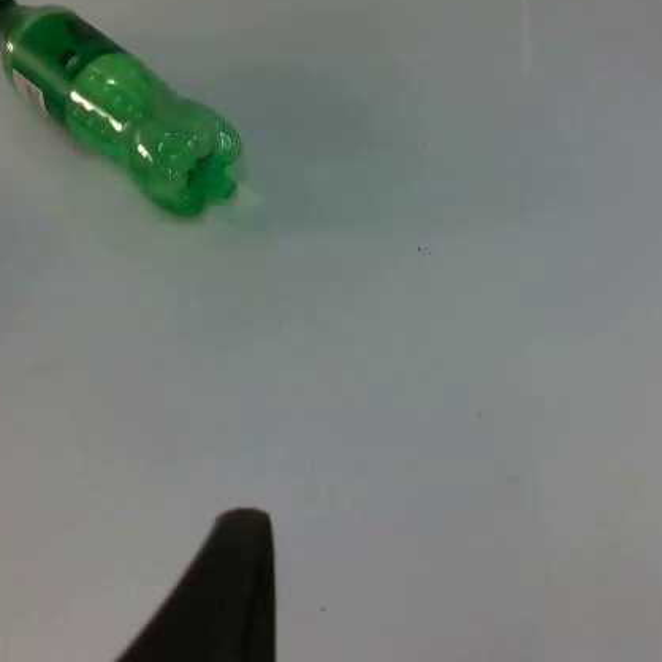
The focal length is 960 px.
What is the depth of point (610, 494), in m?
0.431
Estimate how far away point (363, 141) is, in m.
0.591
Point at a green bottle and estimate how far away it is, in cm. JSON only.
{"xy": [178, 148], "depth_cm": 52.2}
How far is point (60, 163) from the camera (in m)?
0.592
